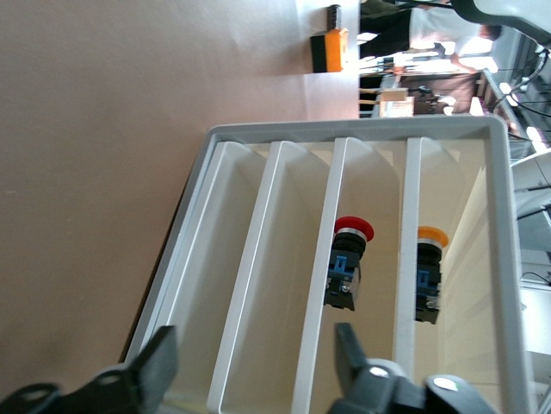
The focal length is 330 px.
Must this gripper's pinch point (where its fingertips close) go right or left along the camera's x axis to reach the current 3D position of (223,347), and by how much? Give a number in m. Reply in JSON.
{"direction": "left", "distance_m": 0.034}

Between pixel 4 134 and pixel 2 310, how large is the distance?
10.1 centimetres

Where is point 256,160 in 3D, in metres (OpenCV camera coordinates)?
(-0.024, -0.054, 0.365)

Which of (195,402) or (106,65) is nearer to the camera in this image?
(106,65)

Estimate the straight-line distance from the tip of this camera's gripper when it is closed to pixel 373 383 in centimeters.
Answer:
7.3

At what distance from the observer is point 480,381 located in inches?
8.96

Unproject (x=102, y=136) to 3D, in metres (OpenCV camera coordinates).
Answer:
(-0.130, -0.055, 0.246)

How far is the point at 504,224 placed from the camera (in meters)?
0.244

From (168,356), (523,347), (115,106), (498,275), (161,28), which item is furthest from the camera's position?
(161,28)

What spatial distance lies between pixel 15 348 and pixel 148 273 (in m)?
0.113

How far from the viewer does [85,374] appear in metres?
0.247

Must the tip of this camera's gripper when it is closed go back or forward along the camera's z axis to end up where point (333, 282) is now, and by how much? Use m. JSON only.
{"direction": "forward", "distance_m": 0.107}

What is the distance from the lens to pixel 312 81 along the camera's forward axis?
0.759 metres

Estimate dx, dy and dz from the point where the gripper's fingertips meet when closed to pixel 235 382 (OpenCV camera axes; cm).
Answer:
(-2.5, 7.9, 10.9)

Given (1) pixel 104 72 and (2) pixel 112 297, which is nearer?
(1) pixel 104 72

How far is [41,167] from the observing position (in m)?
0.206

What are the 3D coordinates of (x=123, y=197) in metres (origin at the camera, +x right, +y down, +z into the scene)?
(-0.125, -0.011, 0.269)

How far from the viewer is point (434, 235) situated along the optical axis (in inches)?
11.78

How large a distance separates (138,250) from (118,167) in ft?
0.241

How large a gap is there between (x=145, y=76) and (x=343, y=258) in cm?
22.6

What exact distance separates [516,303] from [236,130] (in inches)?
11.22

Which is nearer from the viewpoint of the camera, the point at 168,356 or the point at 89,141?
the point at 168,356

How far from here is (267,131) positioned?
34.5 cm

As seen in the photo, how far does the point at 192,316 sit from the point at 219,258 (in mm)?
63

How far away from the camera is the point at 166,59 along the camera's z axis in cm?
30.3

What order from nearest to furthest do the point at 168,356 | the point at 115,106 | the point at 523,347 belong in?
the point at 168,356
the point at 523,347
the point at 115,106

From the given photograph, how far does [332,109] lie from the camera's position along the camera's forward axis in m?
0.980
